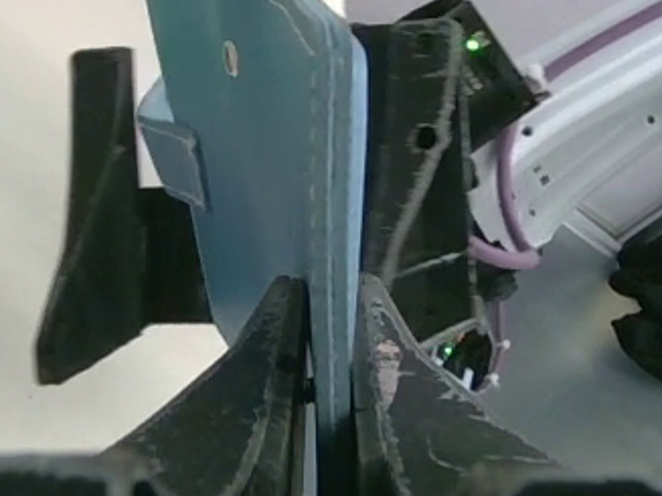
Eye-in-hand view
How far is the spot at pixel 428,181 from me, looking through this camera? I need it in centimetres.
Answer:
The spot at pixel 428,181 sits about 26.0 cm away.
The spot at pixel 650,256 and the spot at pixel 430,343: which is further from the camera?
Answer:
The spot at pixel 650,256.
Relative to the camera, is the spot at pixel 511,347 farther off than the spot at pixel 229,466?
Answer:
Yes.
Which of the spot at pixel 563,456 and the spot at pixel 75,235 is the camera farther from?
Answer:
The farther one is the spot at pixel 563,456.
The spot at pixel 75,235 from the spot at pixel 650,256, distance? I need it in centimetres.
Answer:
~80.9 cm
